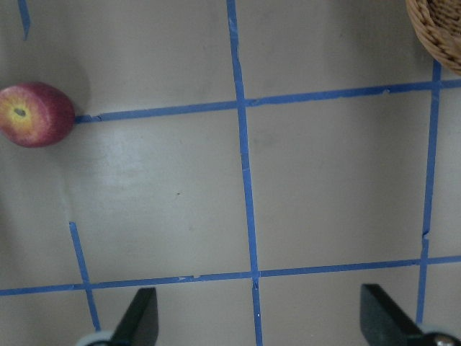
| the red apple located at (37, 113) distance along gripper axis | 0.212 metres |
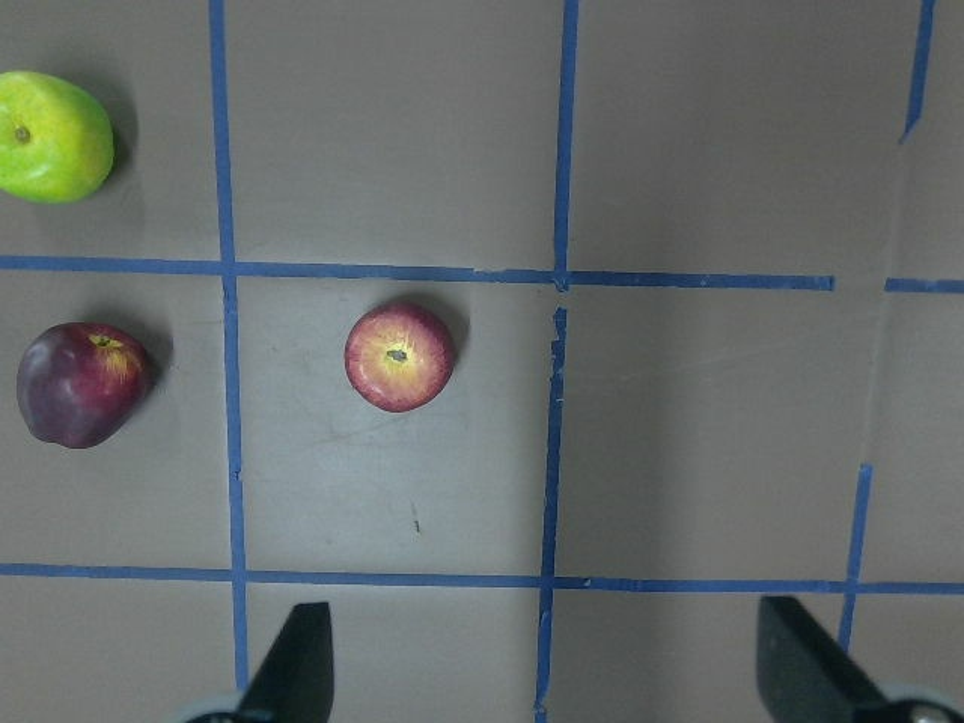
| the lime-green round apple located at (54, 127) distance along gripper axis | 0.287 metres |
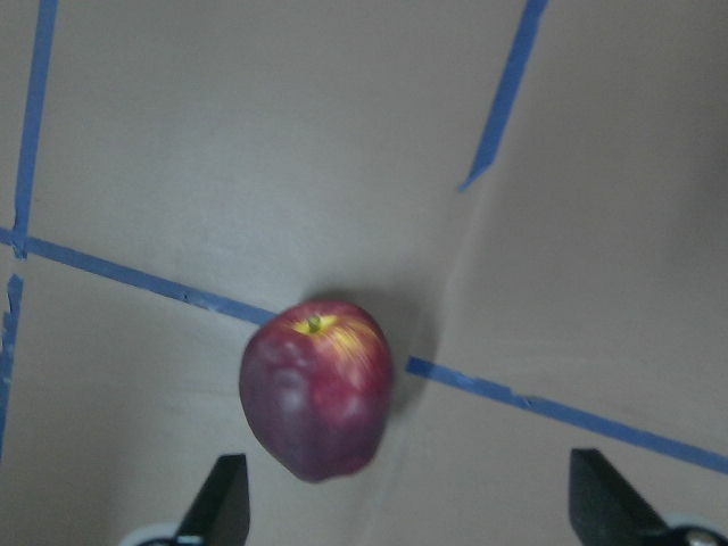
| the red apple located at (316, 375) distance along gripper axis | 0.081 metres |
